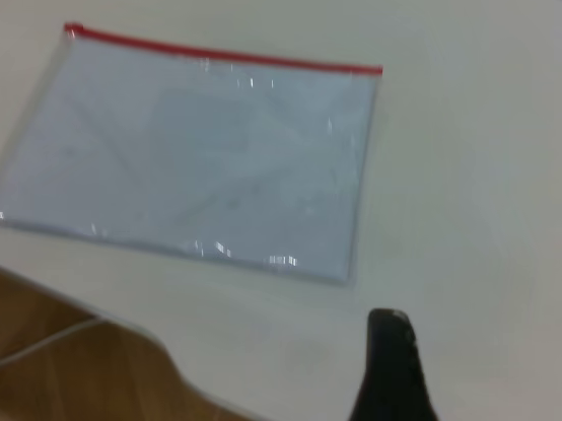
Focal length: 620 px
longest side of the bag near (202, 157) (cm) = 31
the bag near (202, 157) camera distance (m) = 0.56
